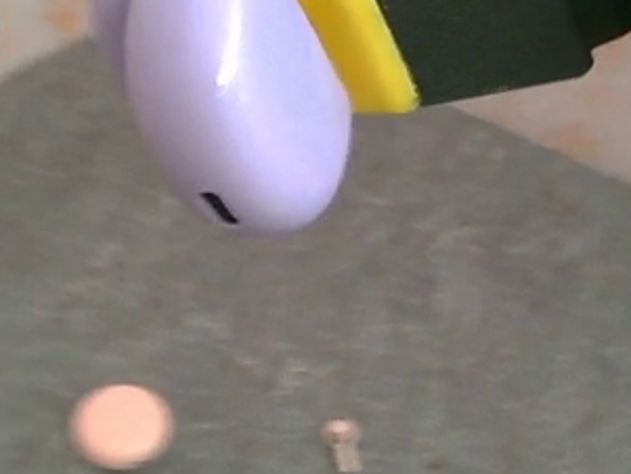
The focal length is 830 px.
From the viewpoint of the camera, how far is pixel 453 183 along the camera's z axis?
0.671 metres

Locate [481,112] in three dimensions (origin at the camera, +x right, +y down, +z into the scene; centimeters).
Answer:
(16.2, -12.2, 81.4)

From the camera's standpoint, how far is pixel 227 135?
11.0 cm

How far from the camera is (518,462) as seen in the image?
478 millimetres

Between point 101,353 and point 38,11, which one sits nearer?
point 101,353

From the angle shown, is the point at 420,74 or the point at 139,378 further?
the point at 139,378

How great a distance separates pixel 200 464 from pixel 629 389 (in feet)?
0.919

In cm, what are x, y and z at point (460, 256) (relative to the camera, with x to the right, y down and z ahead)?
(10.6, 1.5, 60.5)

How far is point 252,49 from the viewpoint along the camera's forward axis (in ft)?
0.363

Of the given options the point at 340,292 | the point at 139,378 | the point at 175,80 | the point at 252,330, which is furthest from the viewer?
the point at 340,292

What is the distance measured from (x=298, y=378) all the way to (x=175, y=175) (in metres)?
0.398

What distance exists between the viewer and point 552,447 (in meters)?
0.489

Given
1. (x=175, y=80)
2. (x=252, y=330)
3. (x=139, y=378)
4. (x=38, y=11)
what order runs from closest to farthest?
(x=175, y=80), (x=139, y=378), (x=252, y=330), (x=38, y=11)

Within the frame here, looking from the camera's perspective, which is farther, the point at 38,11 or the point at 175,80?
the point at 38,11

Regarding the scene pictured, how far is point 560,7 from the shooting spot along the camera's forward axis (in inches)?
5.68

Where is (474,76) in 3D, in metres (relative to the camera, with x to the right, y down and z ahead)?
(0.028, -0.028, 0.146)

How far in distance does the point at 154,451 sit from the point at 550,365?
0.857ft

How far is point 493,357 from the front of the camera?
0.535 metres

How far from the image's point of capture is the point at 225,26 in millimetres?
108

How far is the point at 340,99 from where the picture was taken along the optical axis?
0.137m

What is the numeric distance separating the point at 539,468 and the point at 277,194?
1.337ft

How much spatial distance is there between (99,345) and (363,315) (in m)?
0.172
